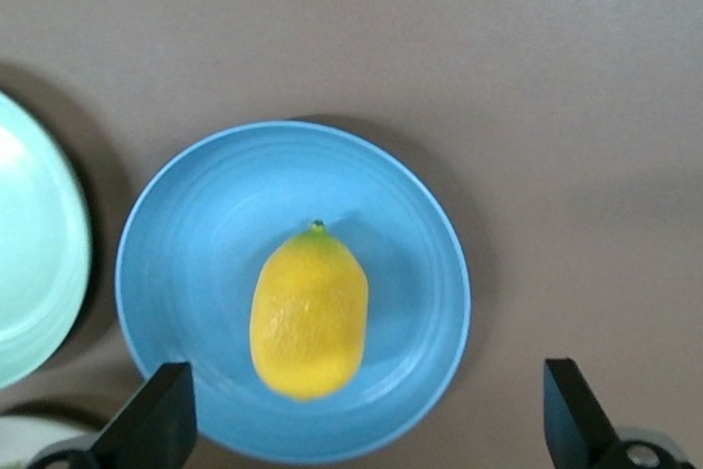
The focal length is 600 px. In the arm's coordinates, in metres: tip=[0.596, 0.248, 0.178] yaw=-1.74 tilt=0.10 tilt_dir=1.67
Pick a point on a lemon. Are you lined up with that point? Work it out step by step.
Lemon: at (310, 311)
Spot straight below the gripper: (416, 219)
Error right in the image ≈ -0.048 m
Error up in the image ≈ -0.034 m
Image right, in the arm's axes = (cos(yaw), sin(yaw)) = (cos(-1.74), sin(-1.74)) = (-0.168, -0.986)
Image up, in the arm's axes = (-sin(yaw), cos(yaw)) = (0.986, -0.168)
Move = error right × image right + error up × image up = -0.048 × (-0.168, -0.986) + (-0.034) × (0.986, -0.168) = (-0.025, 0.053) m
New position = tip + move = (0.596, 0.248) + (-0.025, 0.053) = (0.571, 0.301) m
Distance to move = √((-0.025)² + 0.053²) = 0.059 m
Lined up (within 0.02 m)? 0.059 ≥ 0.02, so no
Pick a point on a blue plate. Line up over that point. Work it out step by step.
Blue plate: at (192, 272)
Spot straight below the gripper: (416, 219)
Error right in the image ≈ -0.129 m
Error up in the image ≈ -0.032 m
Image right, in the arm's axes = (cos(yaw), sin(yaw)) = (cos(-1.74), sin(-1.74)) = (-0.168, -0.986)
Image up, in the arm's axes = (-sin(yaw), cos(yaw)) = (0.986, -0.168)
Move = error right × image right + error up × image up = -0.129 × (-0.168, -0.986) + (-0.032) × (0.986, -0.168) = (-0.010, 0.133) m
New position = tip + move = (0.596, 0.248) + (-0.010, 0.133) = (0.586, 0.381) m
Distance to move = √((-0.010)² + 0.133²) = 0.133 m
Lined up before the move (within 0.02 m)? 0.133 ≥ 0.02, so no
